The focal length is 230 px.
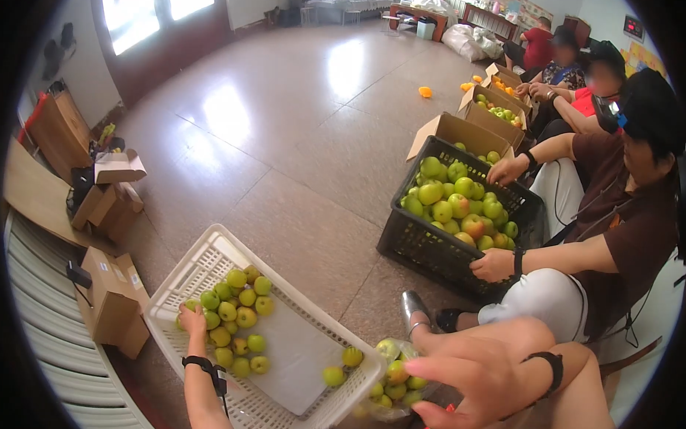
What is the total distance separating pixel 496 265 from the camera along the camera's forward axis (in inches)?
17.12

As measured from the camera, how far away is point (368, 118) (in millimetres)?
1151

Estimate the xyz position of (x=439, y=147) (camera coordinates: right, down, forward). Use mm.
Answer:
(323, -221, 684)

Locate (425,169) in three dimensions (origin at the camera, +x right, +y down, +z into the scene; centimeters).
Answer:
(25.7, -13.8, 66.5)

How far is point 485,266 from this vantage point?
0.451 m

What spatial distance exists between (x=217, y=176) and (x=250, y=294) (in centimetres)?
62.8

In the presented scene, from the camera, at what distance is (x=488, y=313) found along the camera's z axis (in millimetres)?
466

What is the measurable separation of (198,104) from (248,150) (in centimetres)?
97.3

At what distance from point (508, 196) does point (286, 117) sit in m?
1.176

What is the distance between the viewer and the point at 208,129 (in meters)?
1.200

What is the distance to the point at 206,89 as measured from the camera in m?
1.585

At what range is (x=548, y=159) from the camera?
1.520 feet

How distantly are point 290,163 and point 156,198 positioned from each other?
29.95 inches

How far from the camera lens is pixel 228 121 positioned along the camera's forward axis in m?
1.225

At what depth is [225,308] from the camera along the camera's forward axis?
0.556 metres

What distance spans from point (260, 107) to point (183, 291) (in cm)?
122.2

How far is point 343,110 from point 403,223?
0.895m

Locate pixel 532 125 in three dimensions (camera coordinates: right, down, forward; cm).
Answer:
(121.3, -55.9, 98.0)
